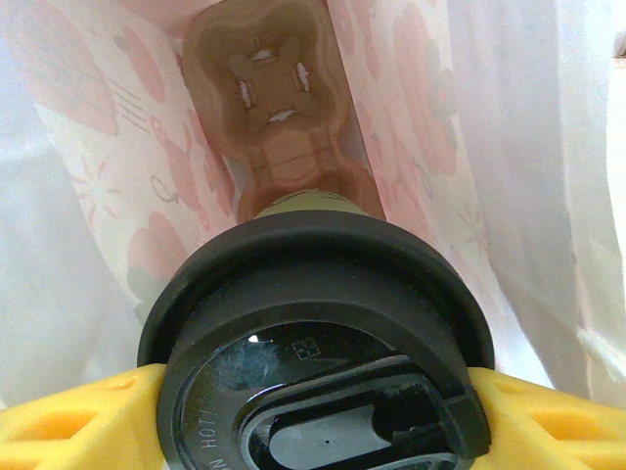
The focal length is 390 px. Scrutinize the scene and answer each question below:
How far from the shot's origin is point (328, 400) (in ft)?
0.251

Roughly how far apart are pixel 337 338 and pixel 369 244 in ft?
0.066

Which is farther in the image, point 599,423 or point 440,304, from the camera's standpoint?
point 440,304

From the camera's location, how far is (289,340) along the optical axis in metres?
0.074

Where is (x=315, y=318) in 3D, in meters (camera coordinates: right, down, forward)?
(0.000, 0.015, 0.070)

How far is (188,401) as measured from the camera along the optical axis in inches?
3.08

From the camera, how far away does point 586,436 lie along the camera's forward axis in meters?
0.068

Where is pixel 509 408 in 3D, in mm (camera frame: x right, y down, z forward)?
(36, 31, 69)

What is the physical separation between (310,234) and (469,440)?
52 mm

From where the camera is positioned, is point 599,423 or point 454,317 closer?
point 599,423

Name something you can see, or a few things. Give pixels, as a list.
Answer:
- cardboard carrier (279, 98)

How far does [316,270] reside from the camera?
76 millimetres

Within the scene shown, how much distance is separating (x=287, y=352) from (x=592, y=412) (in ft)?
0.185

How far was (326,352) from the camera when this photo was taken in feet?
0.246

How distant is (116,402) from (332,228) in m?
0.053

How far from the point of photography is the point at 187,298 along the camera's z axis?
0.082 m

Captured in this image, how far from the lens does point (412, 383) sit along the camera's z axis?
73mm
